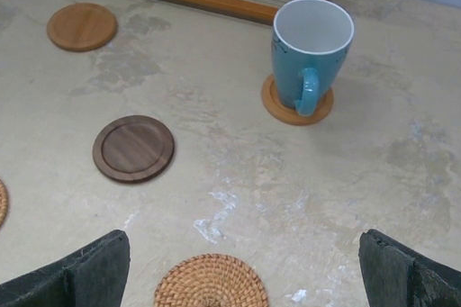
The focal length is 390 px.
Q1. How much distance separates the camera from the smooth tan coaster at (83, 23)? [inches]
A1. ~20.6 inches.

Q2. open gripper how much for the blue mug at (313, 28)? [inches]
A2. ~2.9 inches.

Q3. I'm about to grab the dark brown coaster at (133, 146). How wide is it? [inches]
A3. ~3.5 inches.

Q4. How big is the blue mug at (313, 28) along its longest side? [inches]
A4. ~4.4 inches.

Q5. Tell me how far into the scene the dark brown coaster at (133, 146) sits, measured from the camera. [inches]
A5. ~17.2 inches.

